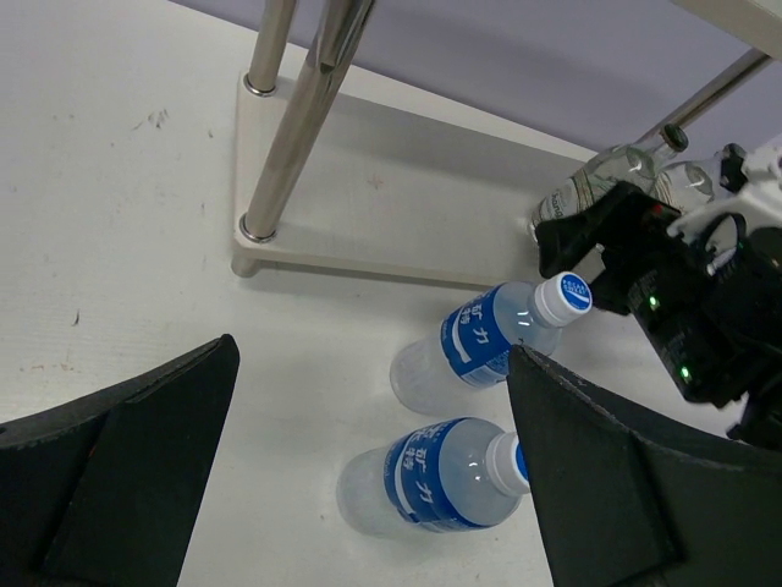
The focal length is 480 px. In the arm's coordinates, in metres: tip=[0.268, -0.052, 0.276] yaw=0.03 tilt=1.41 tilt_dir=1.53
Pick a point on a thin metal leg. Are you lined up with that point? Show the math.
Thin metal leg: at (343, 23)
Where the gripper would land if lowered straight down: (231, 474)
Offset right in the image ≈ -0.020 m (measured parallel to the ground, though from here the point appears right of the landing spot)
Offset up in the image ≈ 0.165 m
Image right, in the arm's axes = (cos(yaw), sin(yaw)) = (cos(0.03), sin(0.03)) = (1.000, 0.030)
Image up, in the arm's axes = (-sin(yaw), cos(yaw)) = (-0.030, 1.000)
Move = offset right × image right + offset up × image up = -0.020 × (1.000, 0.030) + 0.165 × (-0.030, 1.000) = (-0.025, 0.164) m
New position = tip + move = (0.268, -0.052) + (-0.025, 0.164) = (0.243, 0.112) m
Distance to move = √((-0.025)² + 0.164²) = 0.166 m
Lined up (within 0.02 m)? 0.166 ≥ 0.02, so no
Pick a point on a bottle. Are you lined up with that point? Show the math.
Bottle: at (452, 476)
Where the gripper would land if lowered straight down: (231, 474)
Offset right in the image ≈ 0.093 m
Offset up in the image ≈ -0.015 m
Image right, in the arm's axes = (cos(yaw), sin(yaw)) = (cos(0.03), sin(0.03)) = (1.000, 0.030)
Image up, in the arm's axes = (-sin(yaw), cos(yaw)) = (-0.030, 1.000)
Move = offset right × image right + offset up × image up = 0.093 × (1.000, 0.030) + (-0.015) × (-0.030, 1.000) = (0.093, -0.012) m
New position = tip + move = (0.268, -0.052) + (0.093, -0.012) = (0.361, -0.064) m
Distance to move = √(0.093² + (-0.012)²) = 0.094 m
Lined up (within 0.02 m)? 0.094 ≥ 0.02, so no
